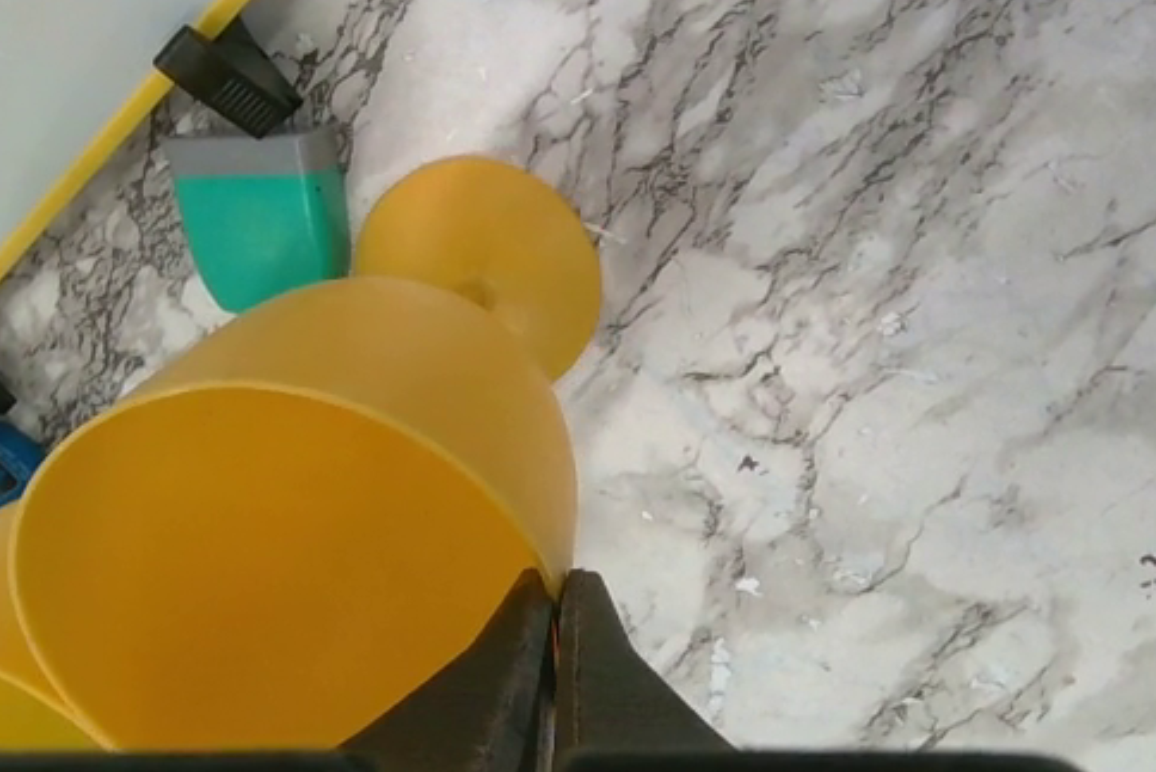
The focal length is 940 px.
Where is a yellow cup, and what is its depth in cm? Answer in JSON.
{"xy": [278, 534], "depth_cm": 17.5}
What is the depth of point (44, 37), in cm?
21.6
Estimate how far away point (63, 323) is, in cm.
30.7
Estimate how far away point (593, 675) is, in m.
0.10
